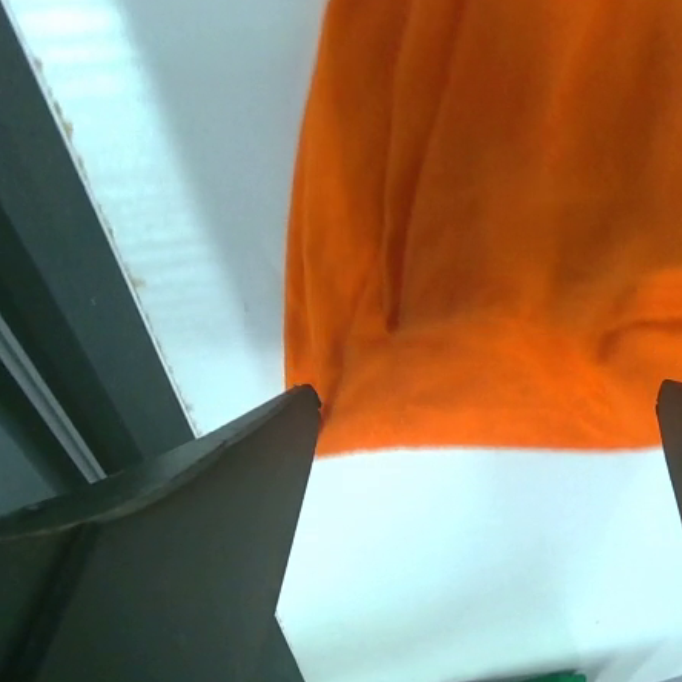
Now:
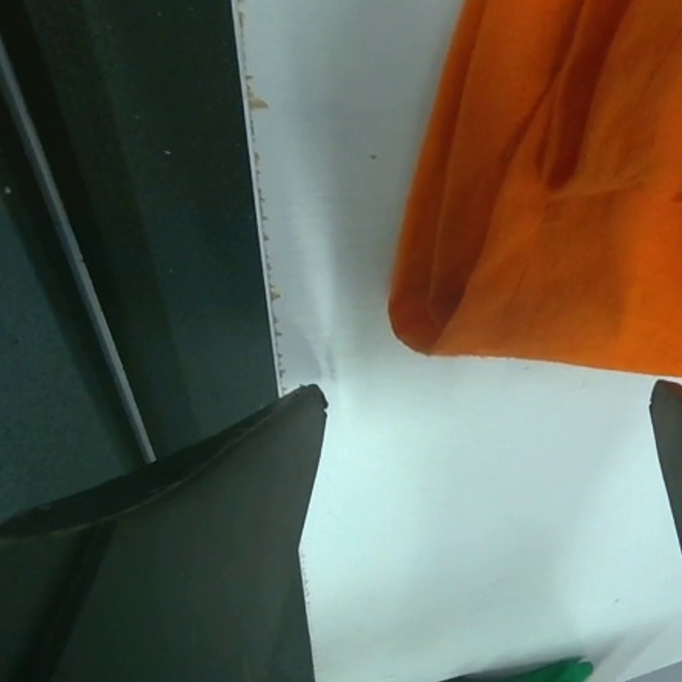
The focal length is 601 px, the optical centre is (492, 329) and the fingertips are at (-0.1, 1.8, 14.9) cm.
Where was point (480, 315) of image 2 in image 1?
[352, 425]
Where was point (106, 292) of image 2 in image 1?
[61, 394]
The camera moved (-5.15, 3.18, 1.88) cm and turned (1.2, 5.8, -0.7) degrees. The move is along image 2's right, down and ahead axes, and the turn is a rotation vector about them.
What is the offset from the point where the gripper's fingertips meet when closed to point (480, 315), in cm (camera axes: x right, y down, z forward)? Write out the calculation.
Match in image 1: (352, 425)
Lens distortion: small
Without the rotation = (352, 425) rotated by (-1.2, -5.8, 0.7) degrees = (284, 439)
Shift in x = 284 - 480 = -196 px
Pixels from centre = 284 - 492 = -208 px
Depth = (focal length * move right - pixels from centre * move ahead) / shift = (601 * (-5.15) - (-208) * 1.88) / (-196) = (-3095.15 - (-391.04)) / (-196) = -2704.11 / (-196) = 13.8 cm
Right of the camera = (x - centre x) * depth / focal length = (480 - 492) * 13.8 / 601 = -0.3 cm
Down from the camera = (y - centre y) * depth / focal length = (315 - 329) * 13.8 / 601 = -0.3 cm
From the fingertips = (right, down, depth) - fingertips = (-0.3, -0.3, 13.8) - (-0.1, 1.8, 14.9) = (-0.2, -2.1, -1.1) cm
Between the fingers? no
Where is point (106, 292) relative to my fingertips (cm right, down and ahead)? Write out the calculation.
Match in image 1: (61, 394)
Lens distortion: small
Without the rotation = (61, 394) rotated by (-1.2, -5.8, 0.7) degrees = (-41, 407)
Shift in x = -41 - 106 = -147 px
Pixels from centre = -41 - 492 = -533 px
Depth = (focal length * move right - pixels from centre * move ahead) / shift = (601 * (-5.15) - (-533) * 1.88) / (-147) = (-3095.15 - (-1002.04)) / (-147) = -2093.11 / (-147) = 14.2 cm
Right of the camera = (x - centre x) * depth / focal length = (106 - 492) * 14.2 / 601 = -9.1 cm
Down from the camera = (y - centre y) * depth / focal length = (292 - 329) * 14.2 / 601 = -0.9 cm
From the fingertips = (right, down, depth) - fingertips = (-9.1, -0.9, 14.2) - (-0.1, 1.8, 14.9) = (-9.0, -2.7, -0.7) cm
Between the fingers? no
